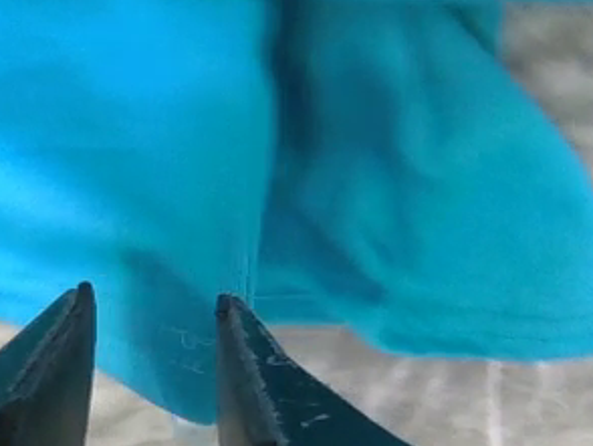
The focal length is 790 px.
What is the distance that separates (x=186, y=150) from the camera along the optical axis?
0.668 ft

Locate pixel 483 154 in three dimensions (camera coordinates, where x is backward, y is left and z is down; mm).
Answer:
(-219, -49, -18)

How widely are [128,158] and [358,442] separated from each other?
0.135 m

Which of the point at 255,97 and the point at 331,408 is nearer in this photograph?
the point at 331,408

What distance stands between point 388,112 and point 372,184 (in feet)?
0.075

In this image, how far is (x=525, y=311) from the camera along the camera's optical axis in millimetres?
245

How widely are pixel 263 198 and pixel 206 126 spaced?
0.091 feet

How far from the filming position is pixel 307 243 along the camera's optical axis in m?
0.237

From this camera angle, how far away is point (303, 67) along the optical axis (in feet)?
0.705

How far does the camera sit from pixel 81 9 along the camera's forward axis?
191mm

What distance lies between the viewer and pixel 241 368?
0.107 m

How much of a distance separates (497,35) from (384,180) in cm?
5.0

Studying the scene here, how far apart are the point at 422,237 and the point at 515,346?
0.046 m

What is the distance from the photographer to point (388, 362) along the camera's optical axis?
274 millimetres

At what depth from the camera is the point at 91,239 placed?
0.678ft

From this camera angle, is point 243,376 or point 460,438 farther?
point 460,438

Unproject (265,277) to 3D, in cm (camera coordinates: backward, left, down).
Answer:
(-23.5, 1.0, 1.6)

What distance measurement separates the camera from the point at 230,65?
20.0cm

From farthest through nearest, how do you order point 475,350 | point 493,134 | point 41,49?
point 475,350
point 493,134
point 41,49

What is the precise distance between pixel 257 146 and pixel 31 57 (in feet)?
0.205

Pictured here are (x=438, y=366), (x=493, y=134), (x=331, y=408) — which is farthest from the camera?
(x=438, y=366)

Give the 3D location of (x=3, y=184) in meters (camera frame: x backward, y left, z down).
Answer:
(-0.198, 0.077, -0.010)

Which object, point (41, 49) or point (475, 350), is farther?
point (475, 350)
